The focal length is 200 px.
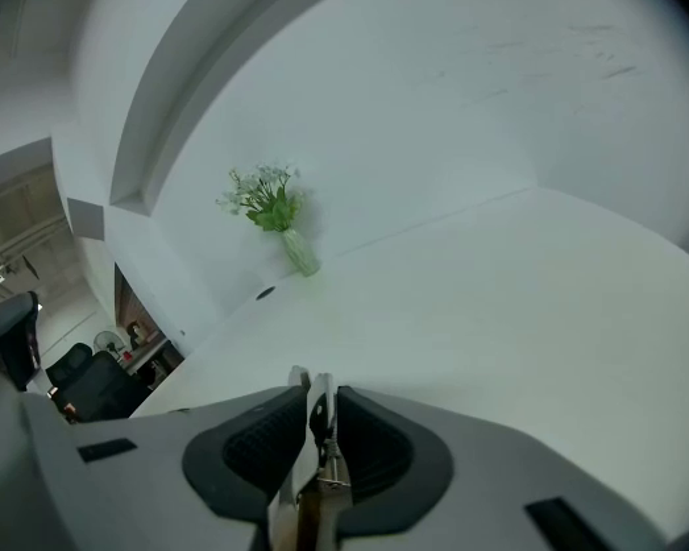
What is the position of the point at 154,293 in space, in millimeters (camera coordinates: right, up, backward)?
(-908, -71, -718)

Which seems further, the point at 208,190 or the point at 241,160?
the point at 208,190

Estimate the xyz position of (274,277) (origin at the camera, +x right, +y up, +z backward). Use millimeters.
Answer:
(-234, -5, -645)

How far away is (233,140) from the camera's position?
1.488 feet

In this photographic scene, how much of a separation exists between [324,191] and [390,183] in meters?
0.154

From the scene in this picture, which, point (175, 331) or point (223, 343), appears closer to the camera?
point (223, 343)

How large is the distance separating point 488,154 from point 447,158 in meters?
0.085

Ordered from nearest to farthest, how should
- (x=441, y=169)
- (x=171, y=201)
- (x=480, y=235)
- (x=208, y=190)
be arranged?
(x=480, y=235) < (x=441, y=169) < (x=208, y=190) < (x=171, y=201)

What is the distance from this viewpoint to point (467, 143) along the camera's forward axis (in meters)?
0.330

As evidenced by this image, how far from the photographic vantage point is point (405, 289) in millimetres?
258

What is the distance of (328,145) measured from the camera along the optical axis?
1.338 feet

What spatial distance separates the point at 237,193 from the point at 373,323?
340 mm

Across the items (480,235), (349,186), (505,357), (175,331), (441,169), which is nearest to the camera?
(505,357)

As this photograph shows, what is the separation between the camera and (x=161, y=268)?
0.764 meters

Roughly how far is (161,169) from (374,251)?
90.7cm

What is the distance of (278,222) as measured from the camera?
429mm

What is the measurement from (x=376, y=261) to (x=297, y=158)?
1.030ft

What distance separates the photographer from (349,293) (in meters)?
0.322

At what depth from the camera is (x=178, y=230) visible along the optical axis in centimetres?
71.0

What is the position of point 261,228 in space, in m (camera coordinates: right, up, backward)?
(-0.250, 0.145, -0.570)

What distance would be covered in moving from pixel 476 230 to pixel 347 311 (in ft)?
0.821

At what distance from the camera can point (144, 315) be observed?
175.9 centimetres

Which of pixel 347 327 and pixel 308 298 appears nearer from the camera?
pixel 347 327
